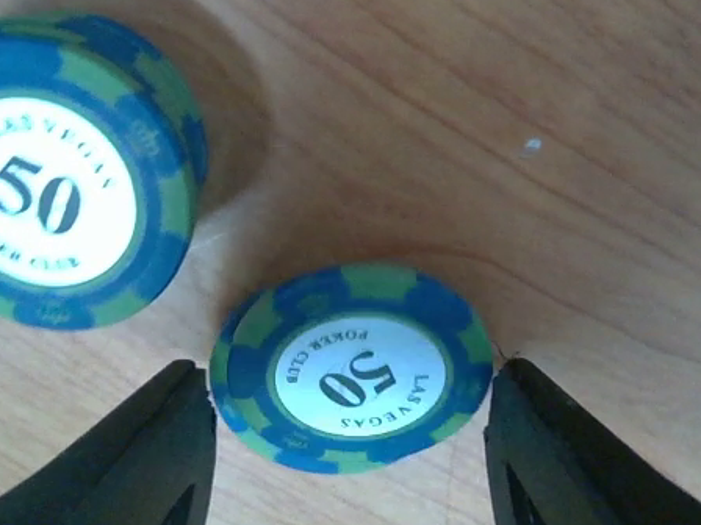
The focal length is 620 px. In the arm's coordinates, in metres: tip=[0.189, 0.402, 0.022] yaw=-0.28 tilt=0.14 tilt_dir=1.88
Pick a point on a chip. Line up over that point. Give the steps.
Chip: pixel (47, 157)
Going straight down, the gripper lands at: (348, 389)
Offset right in the image ≈ -0.037 m
Offset up in the image ≈ 0.040 m
Image right, in the arm's axes = (cos(yaw), sin(yaw)) = (cos(-0.28), sin(-0.28)) = (0.961, -0.276)
Image up, in the arm's axes = (-sin(yaw), cos(yaw)) = (0.276, 0.961)
Move = offset right × image right + offset up × image up = -0.037 × (0.961, -0.276) + 0.040 × (0.276, 0.961) = (-0.025, 0.049) m
Target = tip + move = (0.189, 0.402) + (-0.025, 0.049) = (0.164, 0.451) m
Distance to move = √((-0.025)² + 0.049²) = 0.055 m
Lined up before the move (within 0.02 m)? 0.055 ≥ 0.02, so no
